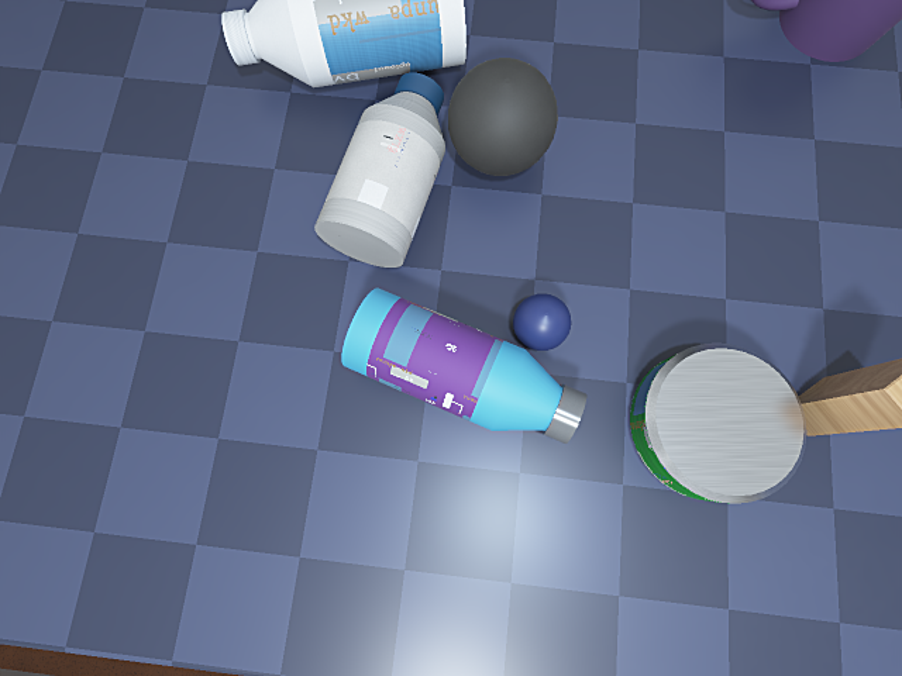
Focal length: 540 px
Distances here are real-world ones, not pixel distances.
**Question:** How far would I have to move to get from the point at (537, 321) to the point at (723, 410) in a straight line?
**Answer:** 10.8 cm.

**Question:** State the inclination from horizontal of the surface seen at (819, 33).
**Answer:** 85°.

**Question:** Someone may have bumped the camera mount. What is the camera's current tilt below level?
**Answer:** 76°.

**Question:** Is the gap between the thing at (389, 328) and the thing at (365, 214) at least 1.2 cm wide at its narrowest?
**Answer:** Yes.

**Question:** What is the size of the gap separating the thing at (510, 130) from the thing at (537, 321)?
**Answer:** 7.7 cm.

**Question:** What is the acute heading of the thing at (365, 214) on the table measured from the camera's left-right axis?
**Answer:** 71°.

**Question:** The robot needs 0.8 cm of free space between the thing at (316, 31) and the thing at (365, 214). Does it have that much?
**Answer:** Yes.

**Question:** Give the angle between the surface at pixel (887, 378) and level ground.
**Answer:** 89°.

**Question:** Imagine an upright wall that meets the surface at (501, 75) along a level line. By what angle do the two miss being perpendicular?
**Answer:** 10°.

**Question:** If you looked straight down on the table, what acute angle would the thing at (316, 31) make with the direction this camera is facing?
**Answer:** 83°.

